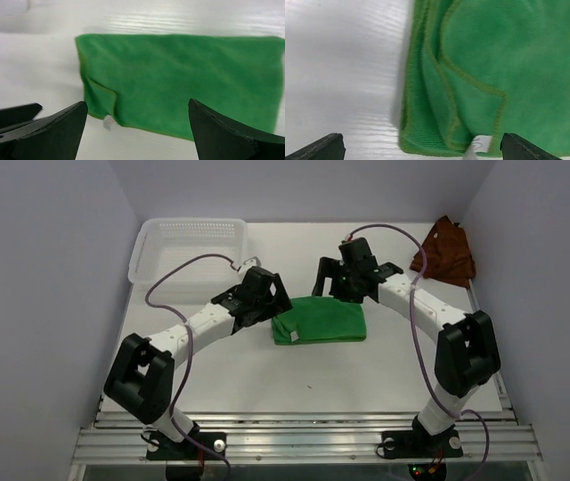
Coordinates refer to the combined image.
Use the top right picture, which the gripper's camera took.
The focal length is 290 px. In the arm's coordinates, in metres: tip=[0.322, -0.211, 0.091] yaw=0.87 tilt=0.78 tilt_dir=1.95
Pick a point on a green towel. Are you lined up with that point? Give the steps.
Green towel: at (528, 59)
Going straight down, the gripper lands at: (383, 108)
Offset right in the image ≈ 0.121 m
Offset up in the image ≈ 0.034 m
Image right, in the arm's axes = (cos(yaw), sin(yaw)) = (cos(0.87), sin(0.87)) = (0.645, 0.764)
Image up, in the arm's axes = (-sin(yaw), cos(yaw)) = (-0.764, 0.645)
Move = offset right * image right + offset up * image up = 0.121 * (0.645, 0.764) + 0.034 * (-0.764, 0.645) = (0.052, 0.114) m
Target = tip + move = (0.322, -0.211) + (0.052, 0.114) = (0.374, -0.097) m
Distance to move = sqrt(0.052^2 + 0.114^2) = 0.125 m
Lined up (within 0.02 m)? 0.125 >= 0.02, so no
